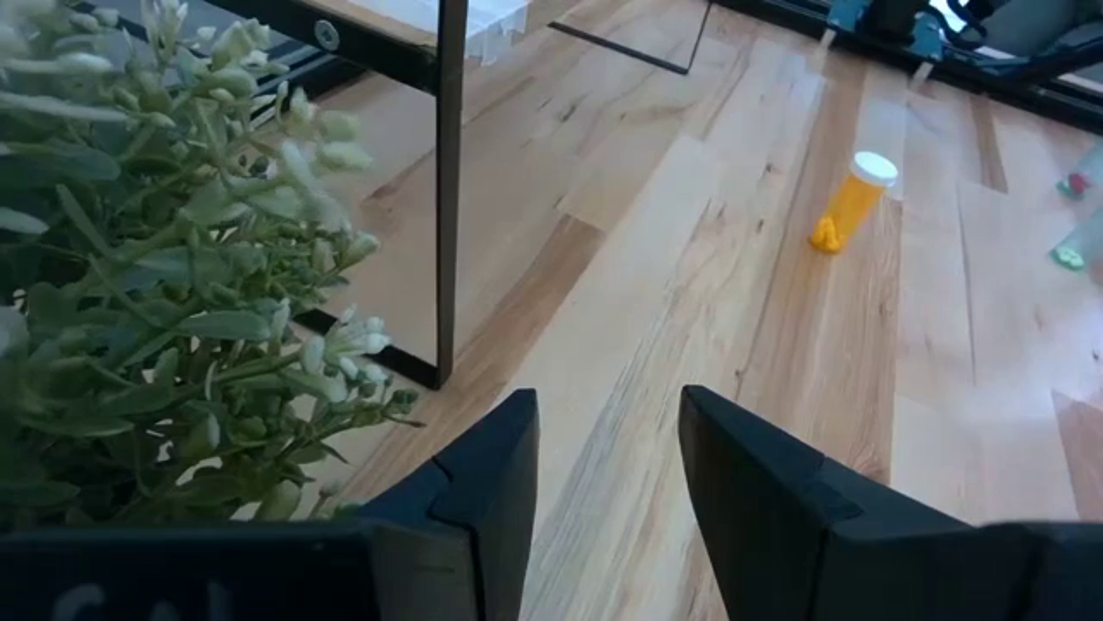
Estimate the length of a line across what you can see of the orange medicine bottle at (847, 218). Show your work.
Actual span ≈ 6.6 cm
Edges: (829, 253), (881, 156)
Span in the image = √((881 − 829)² + (253 − 156)²) = 110 px
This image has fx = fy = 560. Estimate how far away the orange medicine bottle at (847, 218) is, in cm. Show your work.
Distance = focal length × actual span / span in the image = 560 × 6.6 / 110 = 33.6 cm
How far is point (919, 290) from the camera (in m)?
0.354
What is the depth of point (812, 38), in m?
0.636
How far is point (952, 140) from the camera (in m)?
0.515
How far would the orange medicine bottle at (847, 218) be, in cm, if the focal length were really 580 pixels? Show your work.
Distance = focal length × actual span / span in the image = 580 × 6.6 / 110 = 34.8 cm
